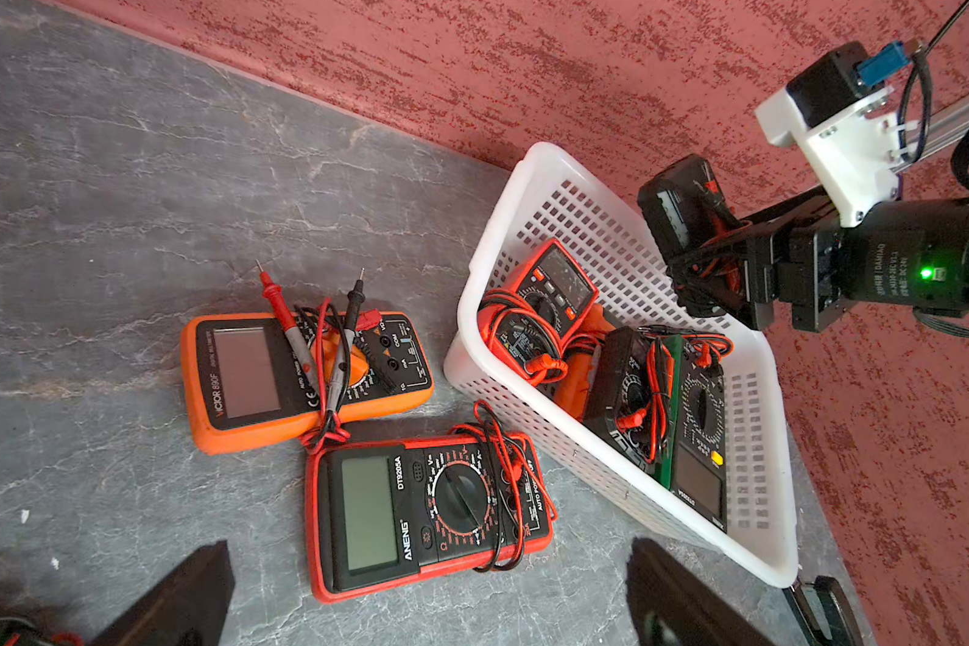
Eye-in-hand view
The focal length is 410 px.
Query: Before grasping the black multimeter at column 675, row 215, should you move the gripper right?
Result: yep
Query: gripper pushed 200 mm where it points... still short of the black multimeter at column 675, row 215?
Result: yep
